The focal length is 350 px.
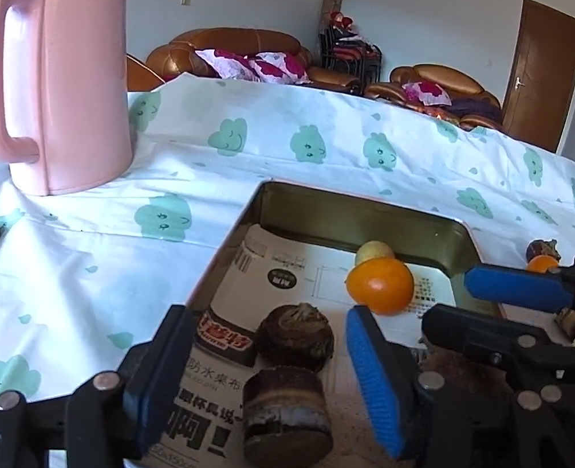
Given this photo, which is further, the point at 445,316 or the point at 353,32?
the point at 353,32

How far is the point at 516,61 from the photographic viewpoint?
3200 mm

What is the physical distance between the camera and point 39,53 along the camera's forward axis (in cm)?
20.1

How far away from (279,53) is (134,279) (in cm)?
324.8

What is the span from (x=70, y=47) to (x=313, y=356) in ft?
0.952

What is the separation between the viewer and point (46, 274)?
0.178 metres

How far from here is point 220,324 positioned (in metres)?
0.175

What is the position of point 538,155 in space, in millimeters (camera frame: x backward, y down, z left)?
(-458, -125, -415)

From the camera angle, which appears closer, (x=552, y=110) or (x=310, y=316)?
(x=310, y=316)

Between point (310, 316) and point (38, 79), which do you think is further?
point (38, 79)

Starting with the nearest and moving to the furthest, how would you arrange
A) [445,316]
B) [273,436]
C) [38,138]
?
1. [273,436]
2. [445,316]
3. [38,138]

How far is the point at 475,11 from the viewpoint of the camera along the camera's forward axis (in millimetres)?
3162

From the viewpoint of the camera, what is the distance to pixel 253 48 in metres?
2.848

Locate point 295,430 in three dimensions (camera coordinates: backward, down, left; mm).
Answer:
(-100, 63, -3)

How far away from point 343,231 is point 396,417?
192 mm

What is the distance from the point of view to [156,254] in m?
0.219

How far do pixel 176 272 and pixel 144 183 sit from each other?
0.402 feet

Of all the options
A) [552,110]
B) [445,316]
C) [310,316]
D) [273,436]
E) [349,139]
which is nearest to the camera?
[273,436]

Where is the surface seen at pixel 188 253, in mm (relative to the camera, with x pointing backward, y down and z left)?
(-226, 13, 66)

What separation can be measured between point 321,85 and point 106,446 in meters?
3.456

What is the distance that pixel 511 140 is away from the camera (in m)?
0.465

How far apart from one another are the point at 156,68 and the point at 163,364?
2.689m

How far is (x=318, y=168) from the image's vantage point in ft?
1.257
